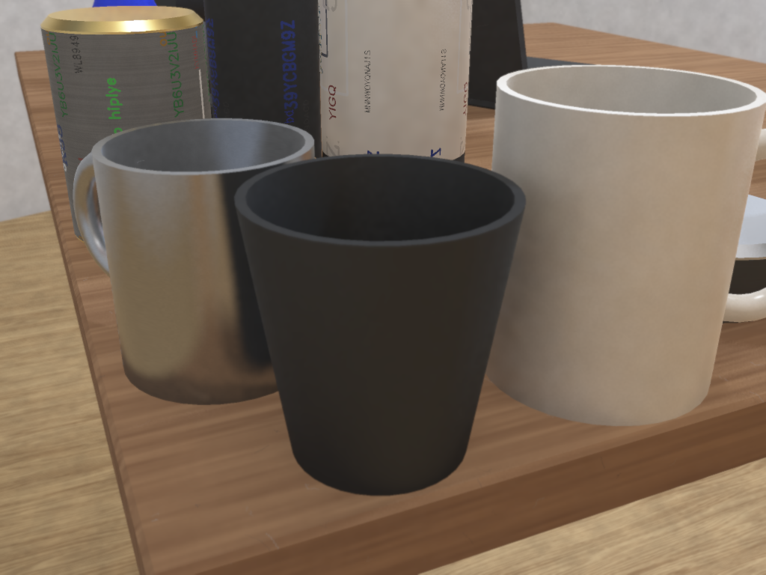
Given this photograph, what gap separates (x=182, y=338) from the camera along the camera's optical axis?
0.268 meters

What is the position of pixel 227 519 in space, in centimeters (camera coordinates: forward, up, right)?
(22.6, -6.4, -4.3)

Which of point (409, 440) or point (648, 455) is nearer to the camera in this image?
point (409, 440)

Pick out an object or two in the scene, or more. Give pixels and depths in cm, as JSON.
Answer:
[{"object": "mug", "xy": [183, 251], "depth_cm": 25.5}]

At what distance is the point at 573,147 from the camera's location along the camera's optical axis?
0.776 feet

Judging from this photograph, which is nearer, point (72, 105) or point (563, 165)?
point (563, 165)

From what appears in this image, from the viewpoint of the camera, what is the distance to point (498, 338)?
0.283 m

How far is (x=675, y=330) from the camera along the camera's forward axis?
0.256 metres

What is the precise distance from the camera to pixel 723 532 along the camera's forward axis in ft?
5.189

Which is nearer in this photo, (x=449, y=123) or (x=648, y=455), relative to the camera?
(x=648, y=455)

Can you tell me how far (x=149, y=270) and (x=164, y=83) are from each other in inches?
5.59

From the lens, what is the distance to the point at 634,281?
246 mm

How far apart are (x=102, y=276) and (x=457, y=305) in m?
0.227

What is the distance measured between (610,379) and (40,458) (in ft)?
5.802

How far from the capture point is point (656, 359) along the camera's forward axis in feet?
0.849

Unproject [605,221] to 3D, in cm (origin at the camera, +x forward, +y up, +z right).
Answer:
(24.0, 2.0, 6.6)

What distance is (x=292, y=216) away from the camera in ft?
0.827

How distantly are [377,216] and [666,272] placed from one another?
92mm
